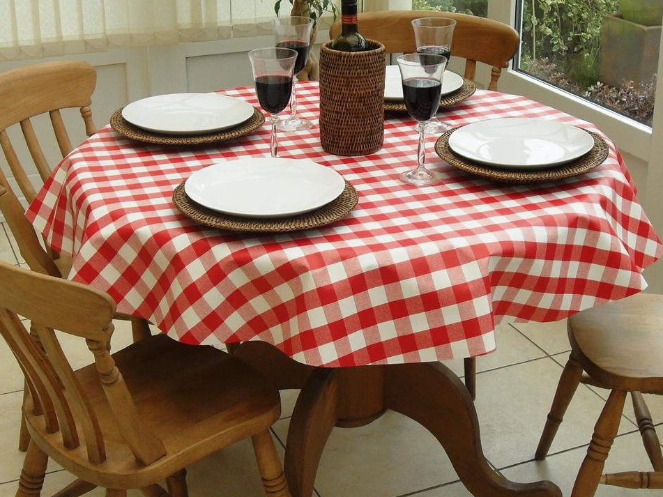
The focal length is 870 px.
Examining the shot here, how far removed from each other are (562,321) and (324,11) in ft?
5.23

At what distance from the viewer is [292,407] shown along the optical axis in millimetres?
2263

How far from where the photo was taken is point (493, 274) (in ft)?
4.40

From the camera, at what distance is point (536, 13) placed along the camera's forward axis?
115 inches

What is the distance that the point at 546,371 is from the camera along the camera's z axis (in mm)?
2420

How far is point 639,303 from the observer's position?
1.79 m

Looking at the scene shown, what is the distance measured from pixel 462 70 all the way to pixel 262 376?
2028 millimetres

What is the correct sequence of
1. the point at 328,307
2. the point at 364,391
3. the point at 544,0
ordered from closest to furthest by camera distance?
the point at 328,307
the point at 364,391
the point at 544,0

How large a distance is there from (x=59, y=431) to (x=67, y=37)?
1.97 m

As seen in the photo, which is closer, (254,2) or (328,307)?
(328,307)

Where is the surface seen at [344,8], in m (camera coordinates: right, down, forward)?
(0.02, -0.42, 1.55)

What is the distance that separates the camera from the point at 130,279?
1387mm

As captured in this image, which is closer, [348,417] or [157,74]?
[348,417]

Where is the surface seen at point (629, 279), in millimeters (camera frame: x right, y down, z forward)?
(476, 50, 1394)

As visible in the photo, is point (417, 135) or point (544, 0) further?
point (544, 0)

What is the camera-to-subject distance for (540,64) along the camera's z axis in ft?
9.68

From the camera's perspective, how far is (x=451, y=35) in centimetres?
176

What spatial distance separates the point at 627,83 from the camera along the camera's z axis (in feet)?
8.45

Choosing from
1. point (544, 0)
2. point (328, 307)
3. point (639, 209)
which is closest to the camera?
point (328, 307)

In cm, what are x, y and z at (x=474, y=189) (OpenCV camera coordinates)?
(25, -10, 151)

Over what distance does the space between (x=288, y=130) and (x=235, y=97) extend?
0.27 metres

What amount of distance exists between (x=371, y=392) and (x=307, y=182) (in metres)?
0.60

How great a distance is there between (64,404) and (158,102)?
2.53 ft
